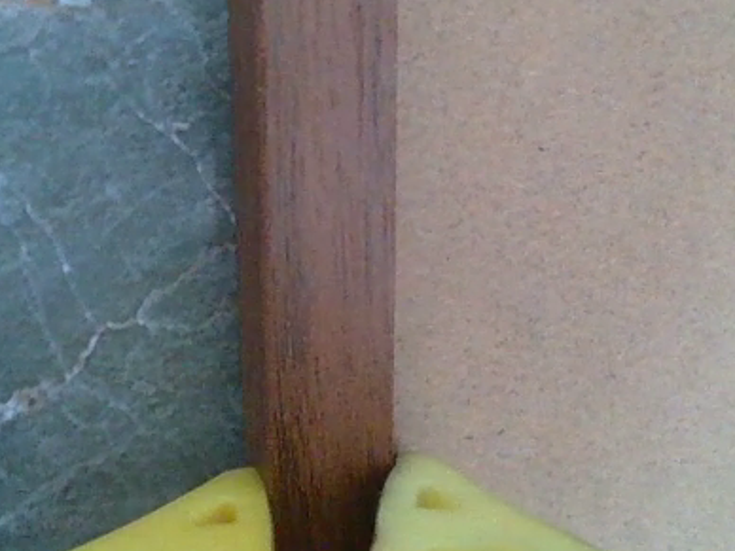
### Find the depth of the surface at (357,415). (Unit: cm) Leave out the unit.
9

### how far away is the surface at (358,533) from the surface at (567,364)
(Unit: cm) Leave out the unit.
4

### Depth estimate for the surface at (531,110), please. (Unit: cm) Leave out the unit.
10

### Camera distance of the surface at (358,533) (cm)? Leave out the unit.
9

### Which of the surface at (410,491) and the surface at (707,445) is at the greater distance from the camera?
surface at (707,445)

### For the surface at (161,184) and the surface at (567,364), whose distance to the camera is larger?
surface at (567,364)

### Find the real distance, not the image one, between the surface at (410,491) and the surface at (707,445). (Unit: cm) Leave out the unit.
7

